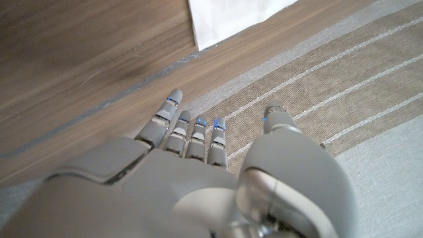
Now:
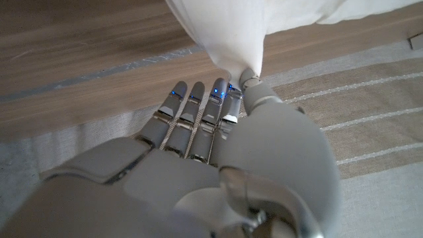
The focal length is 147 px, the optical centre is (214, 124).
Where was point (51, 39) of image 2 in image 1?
[116, 57]
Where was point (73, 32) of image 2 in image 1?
[133, 46]
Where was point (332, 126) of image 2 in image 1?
[349, 89]
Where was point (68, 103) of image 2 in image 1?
[109, 121]
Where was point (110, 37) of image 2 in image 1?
[158, 44]
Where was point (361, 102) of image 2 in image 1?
[374, 58]
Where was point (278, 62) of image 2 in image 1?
[287, 38]
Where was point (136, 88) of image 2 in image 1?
[165, 93]
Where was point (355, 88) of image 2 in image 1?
[365, 46]
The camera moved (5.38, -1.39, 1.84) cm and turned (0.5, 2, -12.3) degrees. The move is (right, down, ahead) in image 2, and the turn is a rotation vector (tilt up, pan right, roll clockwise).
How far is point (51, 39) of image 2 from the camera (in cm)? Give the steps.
Match in image 1: (116, 57)
Lens distortion: small, but non-square pixels can throw off triangulation
Depth ≈ 13.1 cm
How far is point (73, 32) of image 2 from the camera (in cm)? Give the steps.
Match in image 1: (133, 46)
Lens distortion: small, but non-square pixels can throw off triangulation
Depth ≈ 13.0 cm
